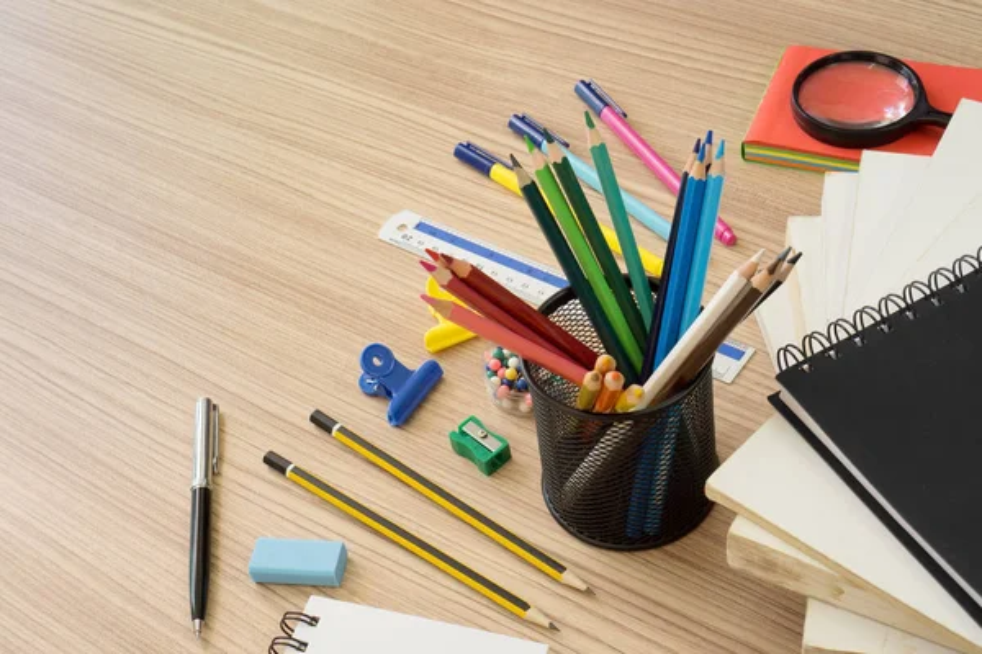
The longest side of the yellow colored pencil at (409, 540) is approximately 16.8 cm.
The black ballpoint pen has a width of 0.9 cm.
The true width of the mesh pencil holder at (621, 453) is 9.3 cm.
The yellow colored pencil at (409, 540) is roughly 0.8 cm across.
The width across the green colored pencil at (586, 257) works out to 0.7 cm.
